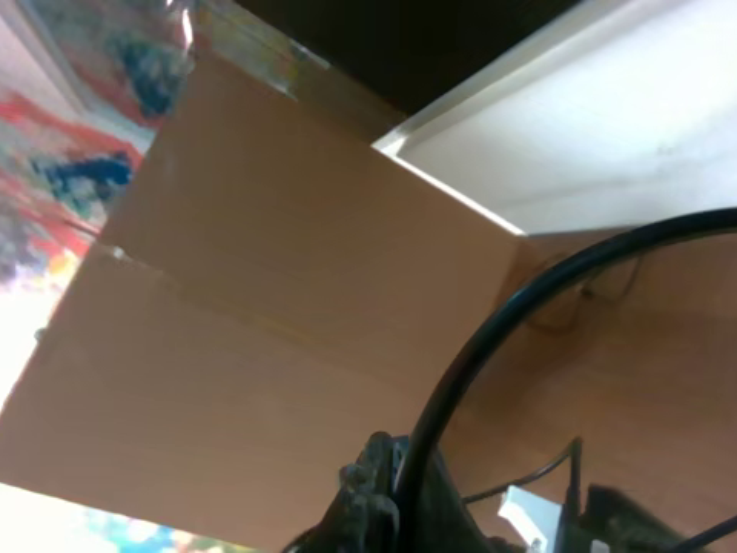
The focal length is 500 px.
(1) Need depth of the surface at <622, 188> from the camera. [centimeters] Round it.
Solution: I'd say 73 cm.
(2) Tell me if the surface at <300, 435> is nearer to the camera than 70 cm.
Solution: No
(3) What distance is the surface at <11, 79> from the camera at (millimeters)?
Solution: The depth is 1978 mm.
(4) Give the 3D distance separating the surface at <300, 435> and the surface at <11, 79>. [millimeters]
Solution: ~1899 mm
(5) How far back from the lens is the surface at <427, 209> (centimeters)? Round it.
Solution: Depth: 106 cm.
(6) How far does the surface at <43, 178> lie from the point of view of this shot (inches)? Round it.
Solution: I'd say 82 in.
